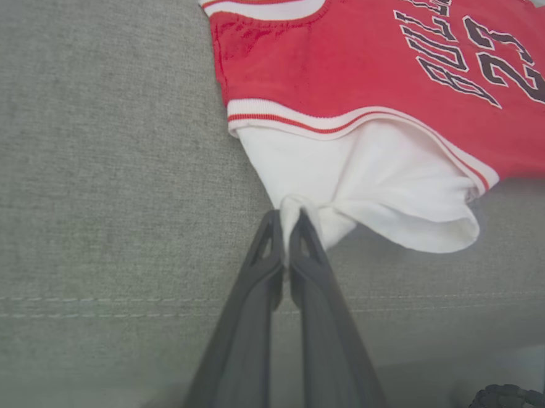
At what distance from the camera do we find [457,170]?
0.173 meters

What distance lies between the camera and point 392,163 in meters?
0.166

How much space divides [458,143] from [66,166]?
8.83 inches

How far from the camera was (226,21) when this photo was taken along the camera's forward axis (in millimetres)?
180

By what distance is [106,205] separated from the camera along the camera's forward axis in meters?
0.141

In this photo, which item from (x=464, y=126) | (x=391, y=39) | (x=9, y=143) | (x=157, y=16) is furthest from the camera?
(x=391, y=39)

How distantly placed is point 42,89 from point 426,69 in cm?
24.2

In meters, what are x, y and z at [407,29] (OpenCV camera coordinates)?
(0.111, -0.144, 0.233)

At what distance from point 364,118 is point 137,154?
0.407 ft

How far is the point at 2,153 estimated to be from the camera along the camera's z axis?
13.6 centimetres

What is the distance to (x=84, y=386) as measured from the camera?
141 millimetres

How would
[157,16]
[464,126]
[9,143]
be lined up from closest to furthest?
[9,143] → [157,16] → [464,126]

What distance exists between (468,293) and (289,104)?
6.35 inches

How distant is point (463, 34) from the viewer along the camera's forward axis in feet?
0.851

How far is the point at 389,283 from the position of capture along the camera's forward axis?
16.8 centimetres

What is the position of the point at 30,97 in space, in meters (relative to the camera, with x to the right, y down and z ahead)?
(-0.113, -0.050, 0.145)

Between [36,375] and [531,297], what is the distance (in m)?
0.289

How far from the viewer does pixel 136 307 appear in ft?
0.444

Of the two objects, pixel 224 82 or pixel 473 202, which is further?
pixel 473 202

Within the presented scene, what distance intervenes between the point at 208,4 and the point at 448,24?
221 millimetres

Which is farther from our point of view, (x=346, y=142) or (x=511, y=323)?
(x=511, y=323)

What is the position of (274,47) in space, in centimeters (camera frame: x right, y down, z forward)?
(0.1, -9.6, 18.2)

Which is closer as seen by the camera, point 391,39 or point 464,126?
point 464,126
